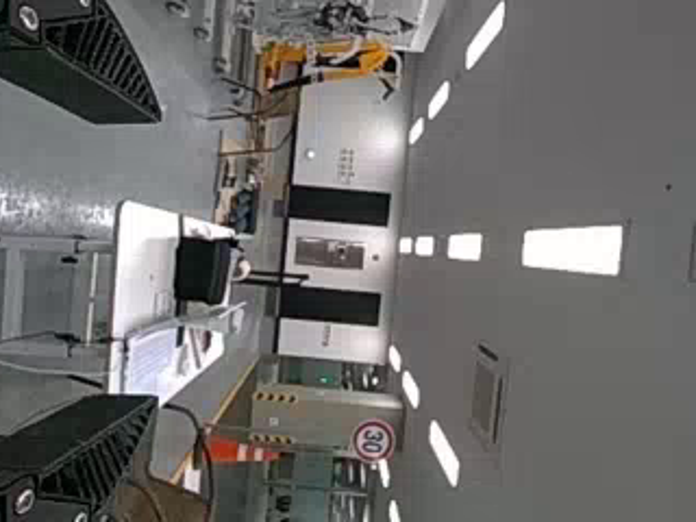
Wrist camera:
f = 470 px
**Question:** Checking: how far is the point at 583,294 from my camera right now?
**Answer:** 279.0 cm

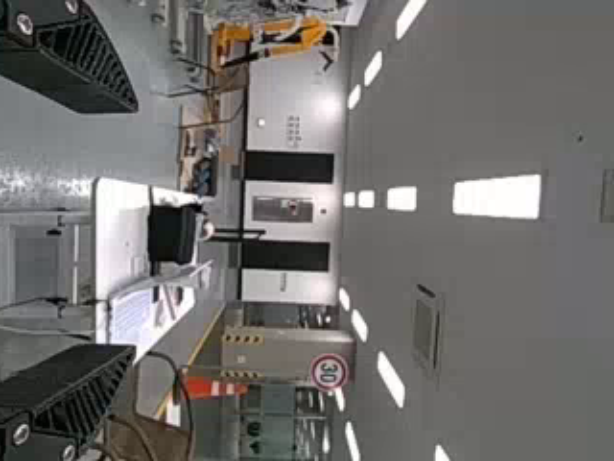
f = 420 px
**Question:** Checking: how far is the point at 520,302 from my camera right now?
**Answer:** 265.3 cm

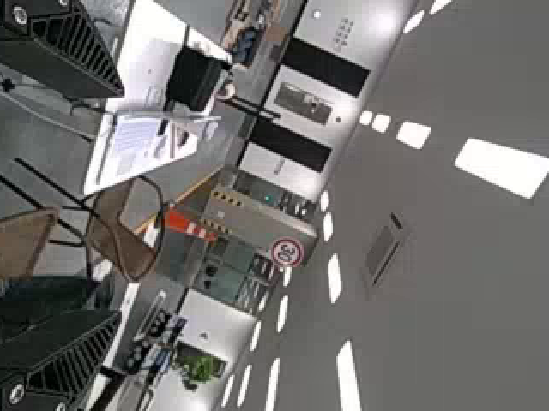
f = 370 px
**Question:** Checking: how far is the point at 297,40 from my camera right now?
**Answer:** 883.1 cm

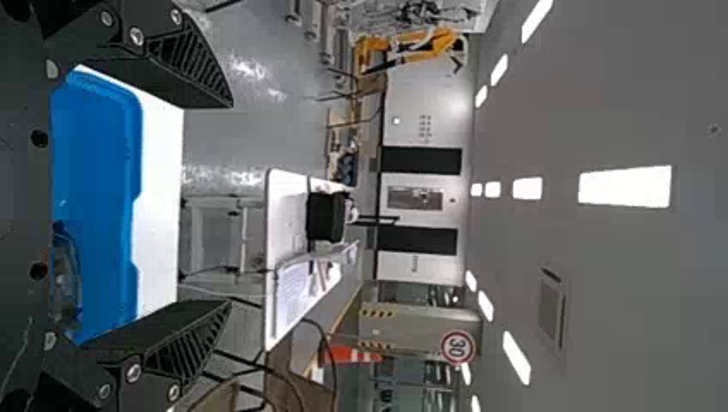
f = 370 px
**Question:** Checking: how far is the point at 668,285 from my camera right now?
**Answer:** 221.3 cm

